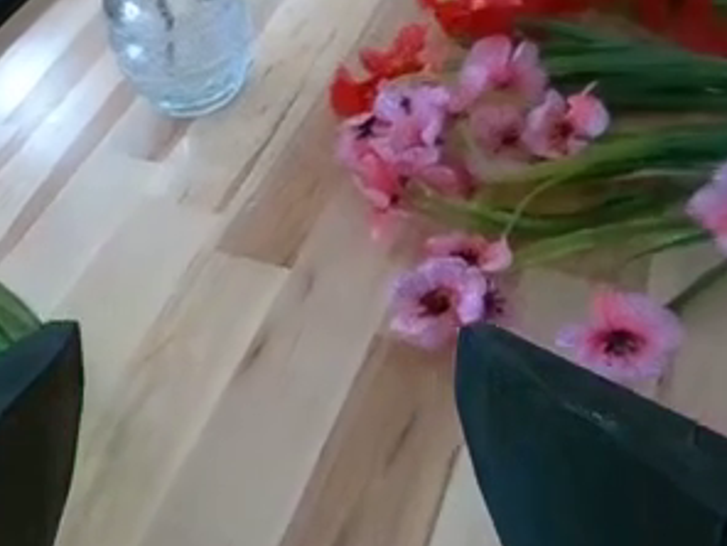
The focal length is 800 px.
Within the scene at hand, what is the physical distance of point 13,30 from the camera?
0.486 metres

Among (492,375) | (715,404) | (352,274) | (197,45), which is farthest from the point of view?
(197,45)

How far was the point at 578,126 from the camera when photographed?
12.97 inches

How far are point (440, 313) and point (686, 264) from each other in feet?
0.307

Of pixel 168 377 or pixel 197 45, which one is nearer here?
pixel 168 377

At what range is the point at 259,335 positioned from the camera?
0.316m

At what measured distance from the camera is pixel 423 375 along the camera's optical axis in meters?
0.302

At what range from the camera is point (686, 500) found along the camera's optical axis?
7.2 cm

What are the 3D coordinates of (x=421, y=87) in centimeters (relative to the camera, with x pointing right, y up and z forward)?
(2.3, 8.0, 35.1)

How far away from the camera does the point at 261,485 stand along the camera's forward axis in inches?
10.90

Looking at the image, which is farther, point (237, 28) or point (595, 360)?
point (237, 28)

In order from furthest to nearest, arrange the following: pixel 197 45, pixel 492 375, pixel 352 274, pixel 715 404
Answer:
pixel 197 45
pixel 352 274
pixel 715 404
pixel 492 375

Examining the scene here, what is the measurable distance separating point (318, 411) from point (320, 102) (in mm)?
179

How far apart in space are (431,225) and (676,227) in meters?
0.092

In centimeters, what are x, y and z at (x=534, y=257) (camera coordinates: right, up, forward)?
(6.5, 0.7, 33.2)

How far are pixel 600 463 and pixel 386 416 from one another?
0.695 feet

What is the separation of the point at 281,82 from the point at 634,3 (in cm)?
17.4

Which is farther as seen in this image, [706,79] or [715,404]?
[706,79]

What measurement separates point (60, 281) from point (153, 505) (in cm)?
12.1

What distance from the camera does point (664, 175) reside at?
13.82 inches

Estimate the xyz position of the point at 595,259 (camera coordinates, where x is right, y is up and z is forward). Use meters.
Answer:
(0.087, 0.006, 0.330)

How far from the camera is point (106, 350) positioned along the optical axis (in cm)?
31.7

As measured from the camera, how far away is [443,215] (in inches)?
13.50
